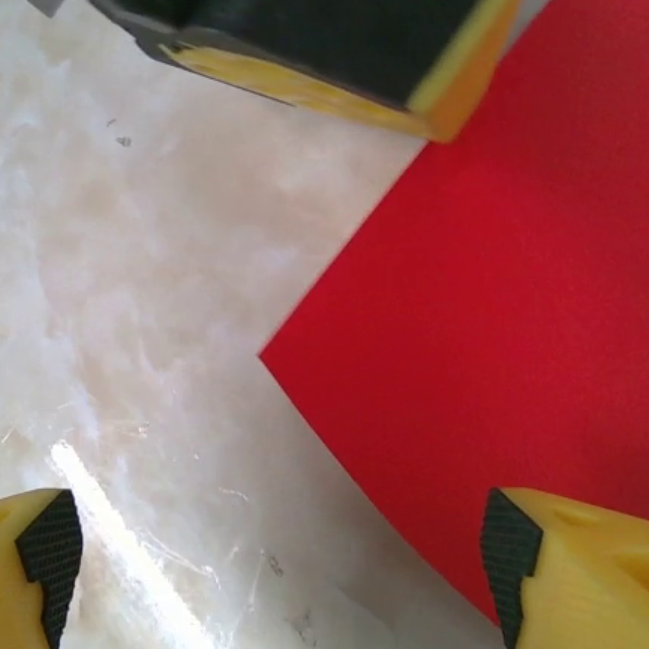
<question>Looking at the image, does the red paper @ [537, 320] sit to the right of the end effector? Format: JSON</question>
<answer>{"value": true}</answer>
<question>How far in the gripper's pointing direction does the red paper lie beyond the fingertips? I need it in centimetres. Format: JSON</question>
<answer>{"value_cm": 6.2}</answer>
